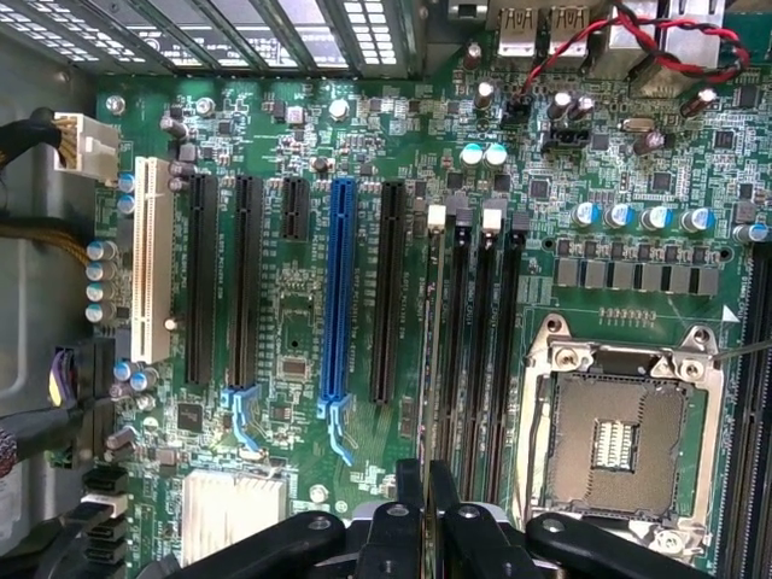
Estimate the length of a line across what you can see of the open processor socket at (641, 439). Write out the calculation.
Real size ≈ 7.8 cm
Endpoints: (518, 430), (715, 445)
Size in the image = √((715 - 518)² + (445 - 430)²) = 198 px
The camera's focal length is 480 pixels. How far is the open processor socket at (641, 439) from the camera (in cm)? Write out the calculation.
Distance from the camera = focal length · real size / size in the image = 480 · 7.8 / 198 = 18.9 cm
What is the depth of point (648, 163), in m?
0.18
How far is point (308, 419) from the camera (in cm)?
20.8
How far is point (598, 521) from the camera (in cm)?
19.4
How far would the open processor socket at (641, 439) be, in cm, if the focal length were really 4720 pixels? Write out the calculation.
Distance from the camera = focal length · real size / size in the image = 4720 · 7.8 / 198 = 185.9 cm
